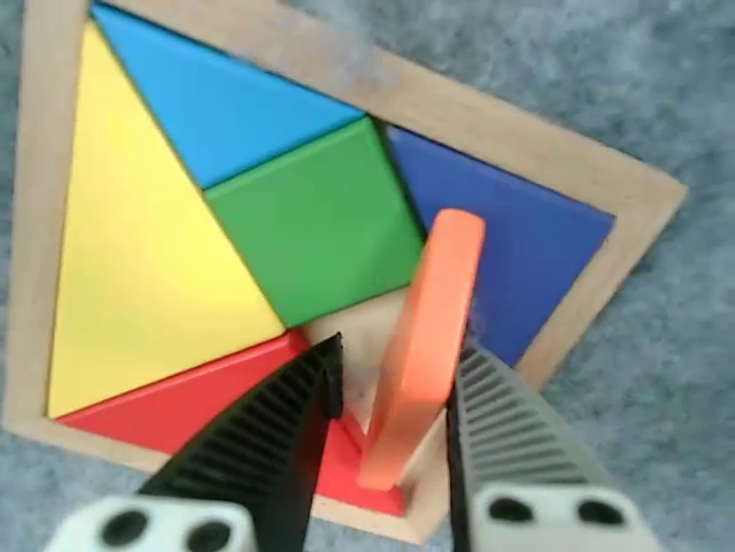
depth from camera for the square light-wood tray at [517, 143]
Roughly 9.3 centimetres from the viewpoint.
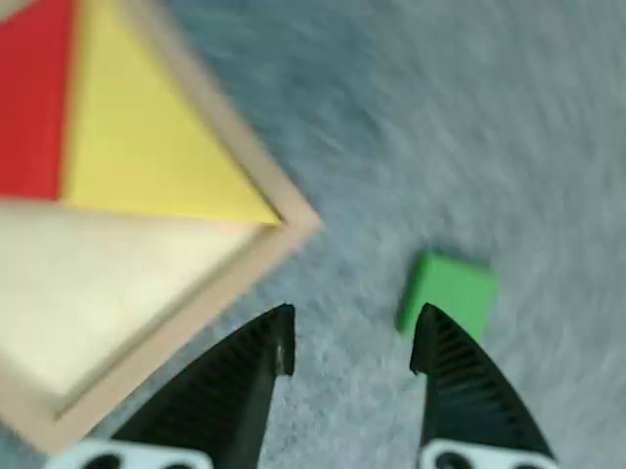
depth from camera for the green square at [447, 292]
Roughly 18.1 centimetres from the viewpoint.
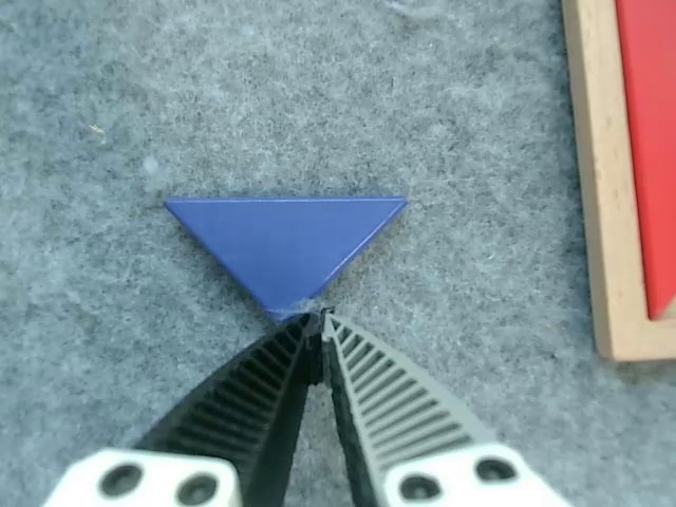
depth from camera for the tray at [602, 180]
Roughly 11.6 centimetres from the viewpoint.
